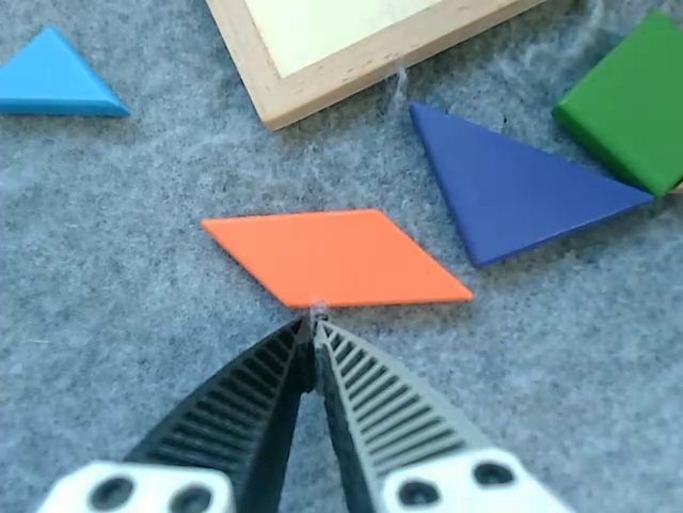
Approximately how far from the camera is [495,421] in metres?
0.127

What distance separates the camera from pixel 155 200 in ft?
0.464

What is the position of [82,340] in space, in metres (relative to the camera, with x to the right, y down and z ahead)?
(-0.075, 0.025, 0.141)

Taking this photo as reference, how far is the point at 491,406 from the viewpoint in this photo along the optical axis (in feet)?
0.419

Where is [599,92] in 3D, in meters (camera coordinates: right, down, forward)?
(0.065, -0.041, 0.122)

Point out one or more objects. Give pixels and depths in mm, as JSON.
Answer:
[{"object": "light blue triangle", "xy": [53, 80], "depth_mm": 137}, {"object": "dark blue triangle", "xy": [507, 188], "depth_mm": 123}, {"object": "orange parallelogram", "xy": [336, 257], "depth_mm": 126}, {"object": "green square", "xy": [631, 100], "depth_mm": 121}]

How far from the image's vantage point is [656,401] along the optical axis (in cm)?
12.4

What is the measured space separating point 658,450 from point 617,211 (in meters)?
0.062

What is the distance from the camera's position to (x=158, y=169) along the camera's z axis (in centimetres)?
14.2

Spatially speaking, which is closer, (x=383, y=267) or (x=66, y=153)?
(x=383, y=267)

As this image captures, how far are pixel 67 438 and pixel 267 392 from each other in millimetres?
80

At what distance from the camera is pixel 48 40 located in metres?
0.139

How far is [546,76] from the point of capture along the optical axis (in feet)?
0.435

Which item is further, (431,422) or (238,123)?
(238,123)

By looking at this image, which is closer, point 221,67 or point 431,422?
point 431,422

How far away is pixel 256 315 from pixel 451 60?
9.0cm

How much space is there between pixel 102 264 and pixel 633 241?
147 millimetres

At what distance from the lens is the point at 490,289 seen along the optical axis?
5.12 inches
